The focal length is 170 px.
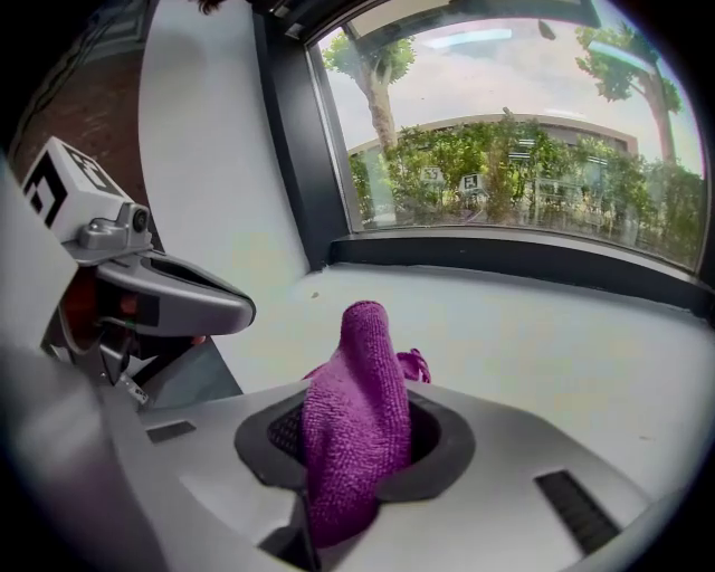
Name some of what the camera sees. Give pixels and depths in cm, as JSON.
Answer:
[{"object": "cloth", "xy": [352, 426], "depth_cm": 5.5}]

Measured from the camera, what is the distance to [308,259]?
37.2cm

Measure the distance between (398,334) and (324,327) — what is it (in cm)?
8.9

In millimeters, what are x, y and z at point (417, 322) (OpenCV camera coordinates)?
(64, 34, 175)

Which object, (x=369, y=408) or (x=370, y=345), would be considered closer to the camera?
(x=369, y=408)

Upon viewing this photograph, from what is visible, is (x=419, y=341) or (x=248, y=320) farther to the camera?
(x=419, y=341)

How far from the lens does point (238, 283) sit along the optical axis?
26.2cm

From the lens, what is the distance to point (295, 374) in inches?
5.92

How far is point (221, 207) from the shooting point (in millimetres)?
219

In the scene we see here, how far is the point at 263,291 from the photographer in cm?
30.2

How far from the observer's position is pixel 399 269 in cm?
28.8

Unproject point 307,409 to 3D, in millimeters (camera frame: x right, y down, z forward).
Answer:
(-21, 50, 62)

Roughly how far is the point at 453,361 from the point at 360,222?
37.5cm

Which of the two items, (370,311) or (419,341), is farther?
(419,341)

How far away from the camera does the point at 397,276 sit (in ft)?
0.886

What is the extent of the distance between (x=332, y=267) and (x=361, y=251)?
77 mm

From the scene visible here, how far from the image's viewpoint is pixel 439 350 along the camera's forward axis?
13.9 centimetres

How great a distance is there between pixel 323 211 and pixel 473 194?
30.2 centimetres
